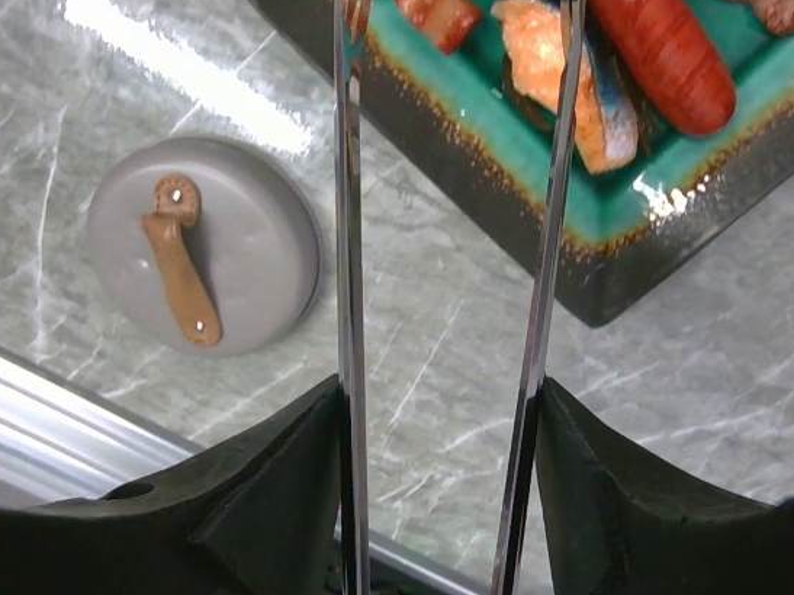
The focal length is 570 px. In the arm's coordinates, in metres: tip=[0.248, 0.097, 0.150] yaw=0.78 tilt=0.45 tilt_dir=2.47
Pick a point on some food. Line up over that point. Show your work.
Food: pixel (793, 0)
Where the gripper would land: (469, 234)
Gap right in the image: about 0.123 m
Gap up in the image: about 0.098 m
Image right, in the arm's axes = (cos(yaw), sin(yaw)) = (cos(0.78), sin(0.78)) = (0.711, 0.703)
Image up, in the arm's axes = (-sin(yaw), cos(yaw)) = (-0.703, 0.711)
Move = gap right * image right + gap up * image up = 0.123 * (0.711, 0.703) + 0.098 * (-0.703, 0.711) = (0.019, 0.156) m
New position = tip + move = (0.248, 0.097) + (0.019, 0.156) = (0.267, 0.253) m
Distance to move = sqrt(0.019^2 + 0.156^2) = 0.157 m
Lined up already (within 0.02 m)? 0.157 >= 0.02, so no
